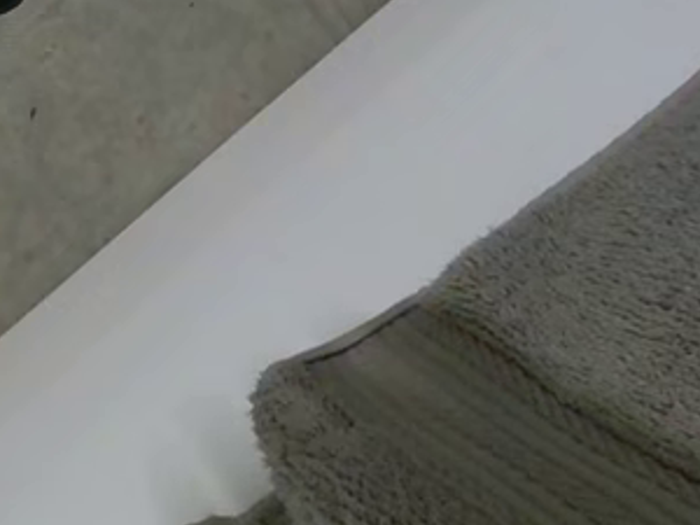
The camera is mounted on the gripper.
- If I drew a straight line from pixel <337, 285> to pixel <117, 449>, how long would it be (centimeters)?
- Best guess: 10.7 centimeters.
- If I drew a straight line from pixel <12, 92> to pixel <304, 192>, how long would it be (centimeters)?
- Best guess: 25.5 centimeters.
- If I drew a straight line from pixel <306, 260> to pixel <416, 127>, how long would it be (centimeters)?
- Best guess: 8.8 centimeters.
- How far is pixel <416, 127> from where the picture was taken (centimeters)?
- It's about 42.1 centimeters away.
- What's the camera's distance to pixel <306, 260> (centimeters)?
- Around 37.9 centimeters.
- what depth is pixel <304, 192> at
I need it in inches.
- 17.7 inches.
